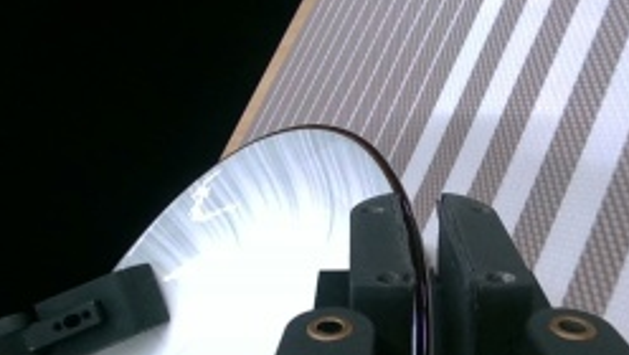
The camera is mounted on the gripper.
Pixel (313,105) and pixel (589,219) differ in depth, and the closer of them is pixel (589,219).
By my estimate, pixel (516,232) is 15.2 centimetres from the camera.
The additional distance from the camera to pixel (211,351), beyond pixel (602,115), is 3.4 centimetres.
Pixel (452,19) sits 22.6 centimetres from the camera.
From where the picture was taken, pixel (429,166) is about 19.4 centimetres away.
